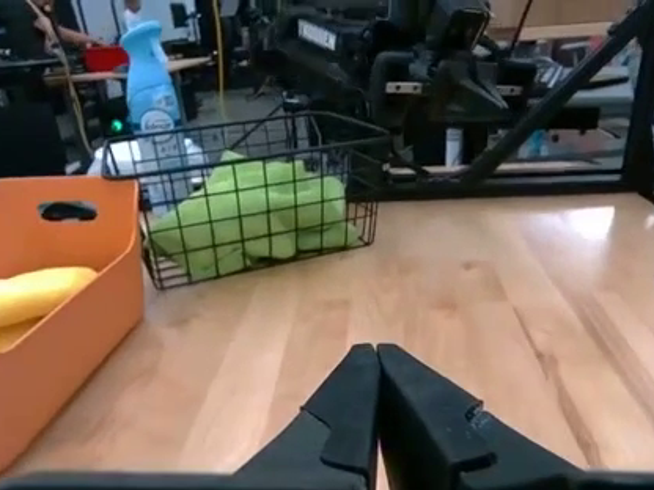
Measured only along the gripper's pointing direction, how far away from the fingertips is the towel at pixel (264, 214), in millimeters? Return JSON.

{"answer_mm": 409}

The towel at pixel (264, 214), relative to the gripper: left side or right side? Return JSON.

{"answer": "left"}

